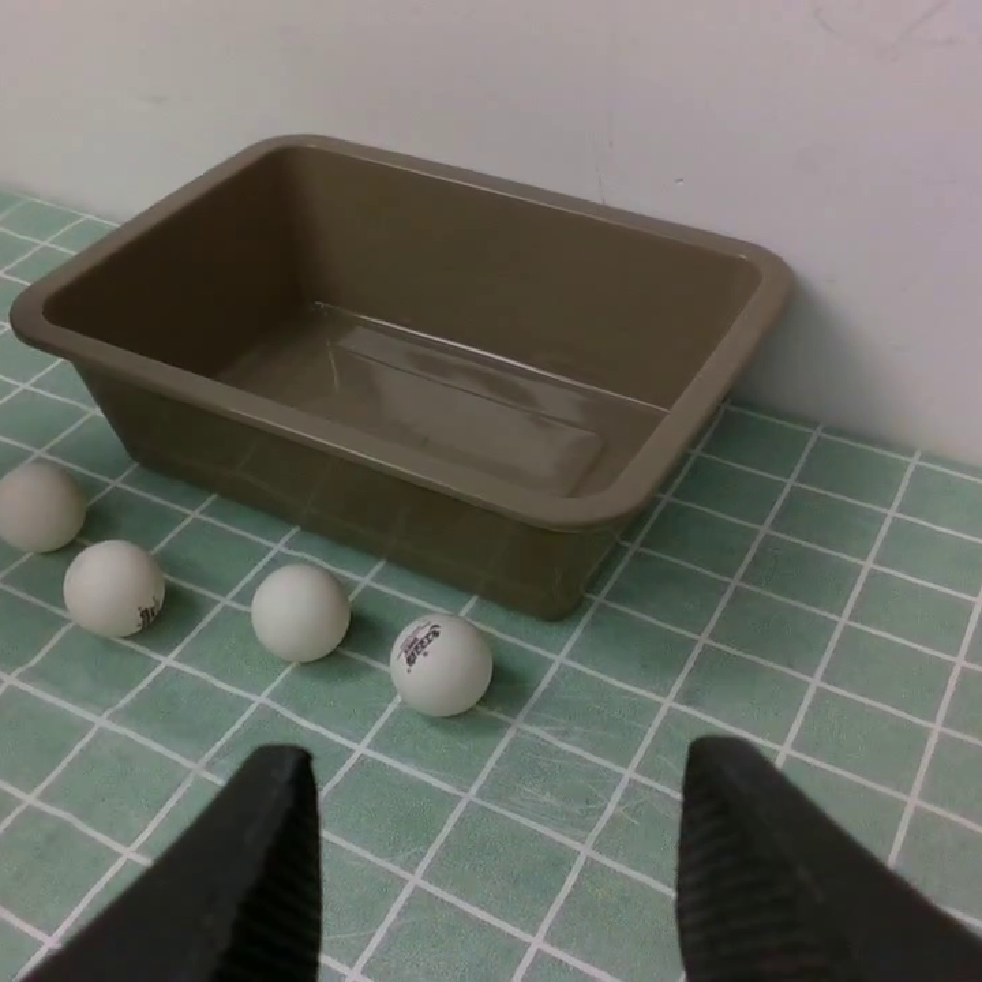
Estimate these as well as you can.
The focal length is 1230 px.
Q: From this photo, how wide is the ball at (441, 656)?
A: ~3.9 cm
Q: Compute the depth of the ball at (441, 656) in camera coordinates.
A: ~47.7 cm
